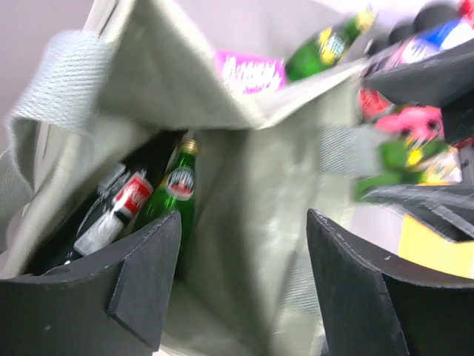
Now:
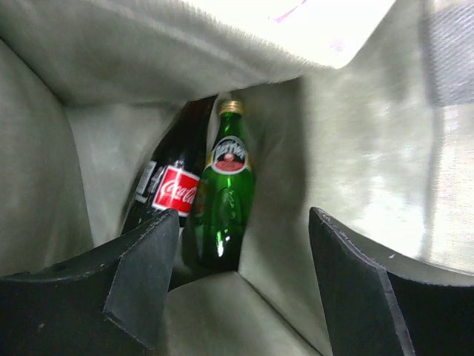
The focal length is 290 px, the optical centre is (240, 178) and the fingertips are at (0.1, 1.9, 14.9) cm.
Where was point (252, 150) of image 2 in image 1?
[197, 185]
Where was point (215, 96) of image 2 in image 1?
[185, 131]
